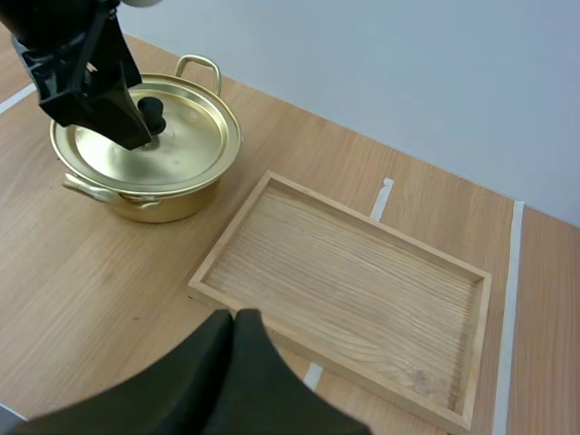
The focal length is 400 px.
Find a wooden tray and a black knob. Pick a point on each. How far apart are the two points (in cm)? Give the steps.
Wooden tray: pixel (373, 304), depth: about 38.0 cm
Black knob: pixel (151, 106), depth: about 35.5 cm
Offset in the image plane: about 27.4 cm
Depth offset = 38.0 - 35.5 = 2.5 cm
Total distance = sqrt(offset in the image plane^2 + depth offset^2) = sqrt(27.4^2 + 2.5^2) = 27.5 cm
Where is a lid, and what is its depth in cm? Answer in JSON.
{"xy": [197, 145], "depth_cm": 37.3}
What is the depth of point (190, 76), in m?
0.544
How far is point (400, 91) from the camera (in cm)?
46.4
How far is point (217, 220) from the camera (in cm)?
41.8
